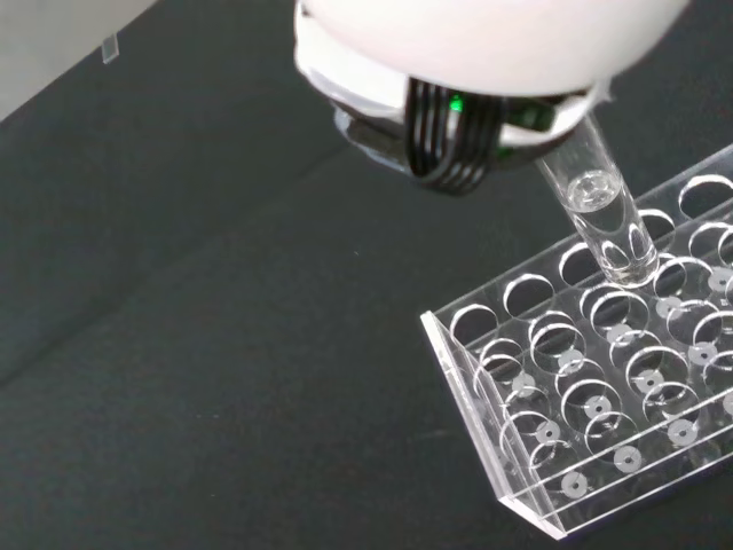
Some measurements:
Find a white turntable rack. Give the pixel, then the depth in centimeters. I can't tell, because I don't see any white turntable rack.
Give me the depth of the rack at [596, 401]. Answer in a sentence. I'd estimate 29.9 centimeters.
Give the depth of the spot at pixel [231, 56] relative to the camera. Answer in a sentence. The spot at pixel [231, 56] sits about 56.9 centimeters away.
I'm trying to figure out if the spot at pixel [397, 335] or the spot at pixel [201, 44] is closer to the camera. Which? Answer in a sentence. Pretty sure it's the spot at pixel [397, 335].
